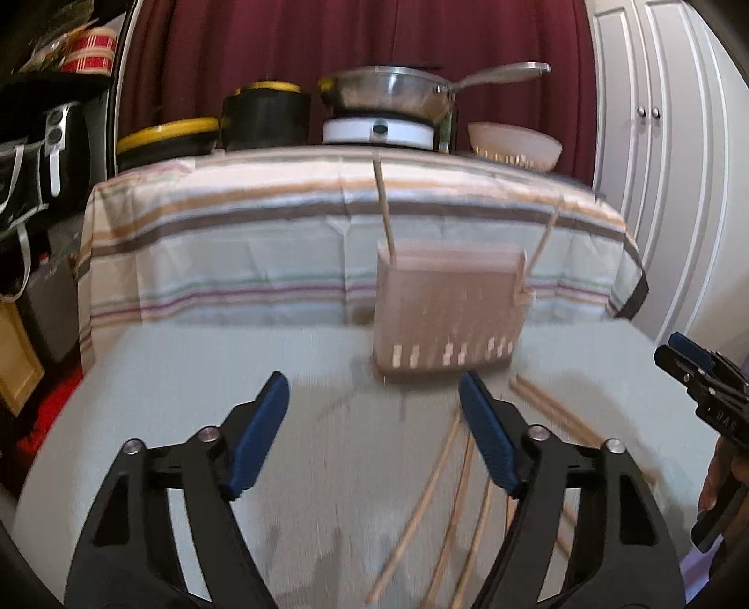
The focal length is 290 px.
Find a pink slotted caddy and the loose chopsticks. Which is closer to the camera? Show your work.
Pink slotted caddy: pixel (447, 312), depth ≈ 28.4 cm
Loose chopsticks: pixel (459, 494), depth ≈ 19.9 cm
Comparison: 19.9 < 28.4
Closer to the camera: loose chopsticks
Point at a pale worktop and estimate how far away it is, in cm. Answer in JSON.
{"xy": [187, 422], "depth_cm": 23.8}
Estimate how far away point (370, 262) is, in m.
0.47
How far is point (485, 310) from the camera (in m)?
0.29
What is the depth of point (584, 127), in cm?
67.9
